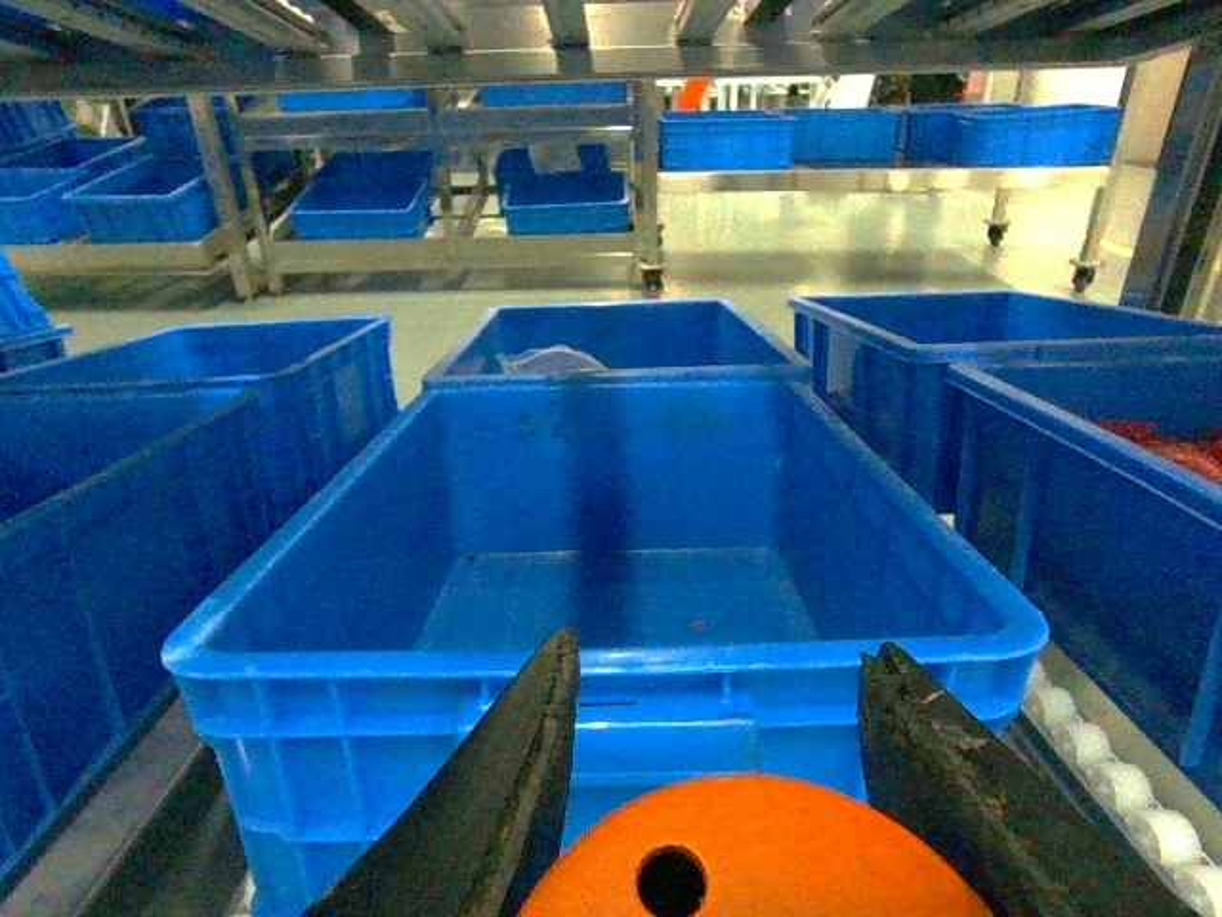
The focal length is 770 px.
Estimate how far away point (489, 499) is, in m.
0.696
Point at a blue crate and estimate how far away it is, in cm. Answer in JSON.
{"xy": [613, 658], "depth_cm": 27.3}
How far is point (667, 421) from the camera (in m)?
0.680
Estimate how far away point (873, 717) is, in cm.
9.1
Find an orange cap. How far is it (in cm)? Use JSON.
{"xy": [755, 849], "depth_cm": 6.5}
